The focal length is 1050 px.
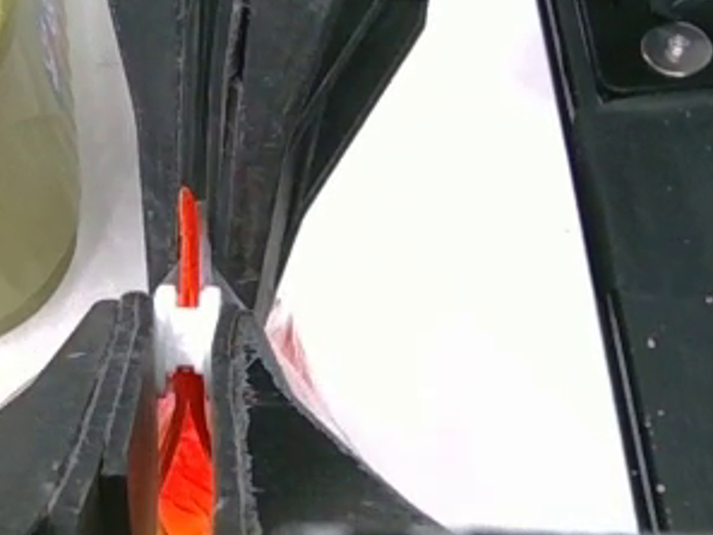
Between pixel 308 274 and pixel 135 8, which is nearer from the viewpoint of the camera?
pixel 135 8

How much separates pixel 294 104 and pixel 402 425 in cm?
28.0

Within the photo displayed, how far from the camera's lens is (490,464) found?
413 millimetres

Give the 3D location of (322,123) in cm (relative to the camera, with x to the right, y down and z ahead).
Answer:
(-0.6, -2.5, 17.9)

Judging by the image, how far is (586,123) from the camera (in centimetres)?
47.5

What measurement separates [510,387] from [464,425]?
24mm

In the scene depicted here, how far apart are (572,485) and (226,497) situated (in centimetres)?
34.1

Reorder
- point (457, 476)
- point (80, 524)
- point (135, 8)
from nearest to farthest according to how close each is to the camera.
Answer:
1. point (80, 524)
2. point (135, 8)
3. point (457, 476)

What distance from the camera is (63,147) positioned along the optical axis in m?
0.413

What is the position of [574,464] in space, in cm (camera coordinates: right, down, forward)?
(8.1, 7.4, 41.2)

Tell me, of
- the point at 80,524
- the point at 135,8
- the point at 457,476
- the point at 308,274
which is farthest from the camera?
the point at 308,274

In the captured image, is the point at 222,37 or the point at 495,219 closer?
the point at 222,37

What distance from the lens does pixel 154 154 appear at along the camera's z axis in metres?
0.162

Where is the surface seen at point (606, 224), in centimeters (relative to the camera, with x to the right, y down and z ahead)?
(10.3, -1.9, 45.4)

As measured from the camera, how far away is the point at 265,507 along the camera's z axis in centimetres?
8.0

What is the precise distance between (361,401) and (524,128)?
14.7 centimetres

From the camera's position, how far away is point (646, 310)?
436 mm

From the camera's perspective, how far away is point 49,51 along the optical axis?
15.01 inches

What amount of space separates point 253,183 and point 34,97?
22.6cm

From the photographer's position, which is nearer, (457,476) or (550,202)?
(457,476)

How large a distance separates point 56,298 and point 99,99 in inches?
4.22

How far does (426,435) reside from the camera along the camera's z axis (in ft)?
1.373

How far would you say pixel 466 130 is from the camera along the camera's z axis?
47.9cm
